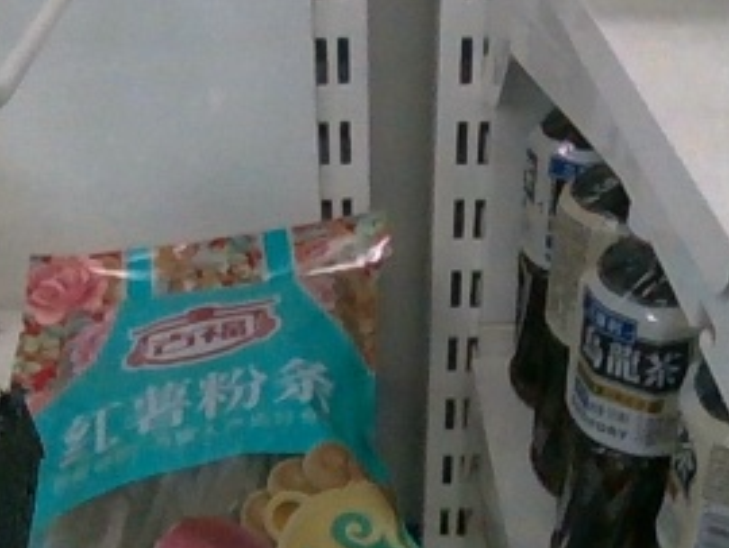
Operator: depth of the spot at (x=589, y=487)
Give it in centimetres.
Robot: 48.3 centimetres
Operator: Find the depth of the spot at (x=373, y=141). Give it in centimetres.
Robot: 61.0 centimetres
Operator: From the camera, how far is the spot at (x=179, y=203)? Give it in centimetres.
Robot: 60.4 centimetres
